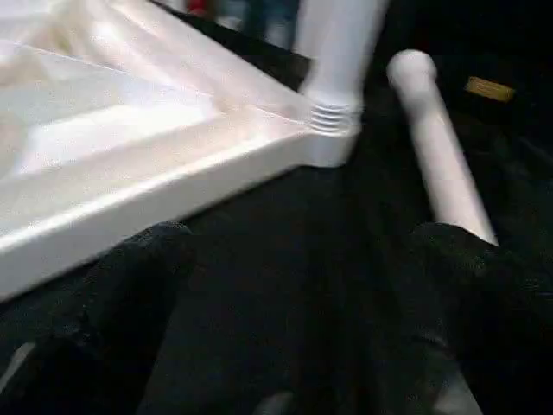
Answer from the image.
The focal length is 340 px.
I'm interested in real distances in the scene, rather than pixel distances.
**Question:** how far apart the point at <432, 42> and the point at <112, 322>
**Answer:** Roughly 50.6 cm

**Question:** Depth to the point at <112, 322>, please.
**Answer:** Roughly 6.5 cm

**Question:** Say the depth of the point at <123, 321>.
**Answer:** Roughly 6.8 cm

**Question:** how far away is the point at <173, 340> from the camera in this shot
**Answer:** Roughly 18.6 cm

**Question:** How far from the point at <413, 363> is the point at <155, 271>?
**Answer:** Roughly 17.0 cm

